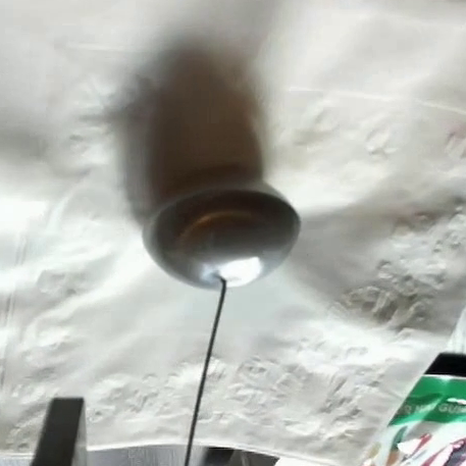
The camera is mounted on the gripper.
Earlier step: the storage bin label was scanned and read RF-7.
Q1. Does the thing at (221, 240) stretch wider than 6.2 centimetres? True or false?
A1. False

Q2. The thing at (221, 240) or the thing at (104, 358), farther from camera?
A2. The thing at (104, 358)

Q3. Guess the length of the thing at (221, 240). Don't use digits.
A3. Four centimetres

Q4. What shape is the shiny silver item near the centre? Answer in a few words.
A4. Rounded, like a bowl

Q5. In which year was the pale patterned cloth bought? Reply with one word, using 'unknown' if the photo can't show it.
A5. Unknown

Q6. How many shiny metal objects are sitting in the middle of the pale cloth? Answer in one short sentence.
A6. There is one shiny metal object in the middle of the cloth.

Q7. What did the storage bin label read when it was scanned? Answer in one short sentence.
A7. The storage bin label read RF-7.

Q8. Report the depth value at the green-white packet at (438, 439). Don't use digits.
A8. Forty-five centimetres

